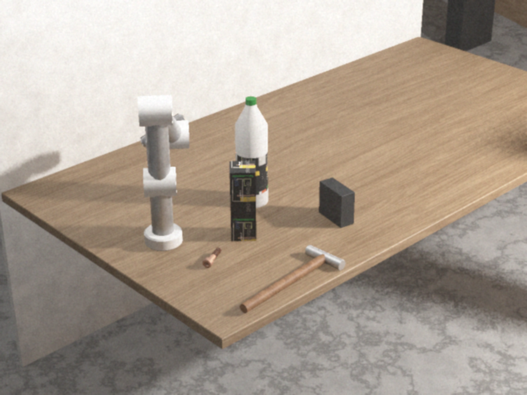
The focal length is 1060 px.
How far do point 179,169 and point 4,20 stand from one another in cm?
66.7

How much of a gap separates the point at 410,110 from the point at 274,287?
1.18 metres

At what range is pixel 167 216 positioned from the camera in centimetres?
270.9

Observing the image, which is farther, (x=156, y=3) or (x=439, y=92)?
(x=439, y=92)

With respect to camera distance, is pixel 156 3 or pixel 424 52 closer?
pixel 156 3

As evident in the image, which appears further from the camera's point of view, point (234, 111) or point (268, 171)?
point (234, 111)

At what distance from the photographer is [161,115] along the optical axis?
8.343 feet

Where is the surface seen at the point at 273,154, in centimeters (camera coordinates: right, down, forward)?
(3.1, -13.1, 322.0)

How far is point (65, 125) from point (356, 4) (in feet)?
4.10

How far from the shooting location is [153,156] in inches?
102.92

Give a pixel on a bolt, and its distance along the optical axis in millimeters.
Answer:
(212, 257), 2667 millimeters

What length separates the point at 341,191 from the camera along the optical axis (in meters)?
2.80

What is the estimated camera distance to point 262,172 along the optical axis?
2886mm

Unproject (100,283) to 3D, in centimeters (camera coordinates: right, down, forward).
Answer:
(-52.4, 27.7, 341.0)

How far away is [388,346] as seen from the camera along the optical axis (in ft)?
11.11

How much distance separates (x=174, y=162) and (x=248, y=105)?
1.480ft

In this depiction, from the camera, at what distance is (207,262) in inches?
104.25

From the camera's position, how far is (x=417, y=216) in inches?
113.51
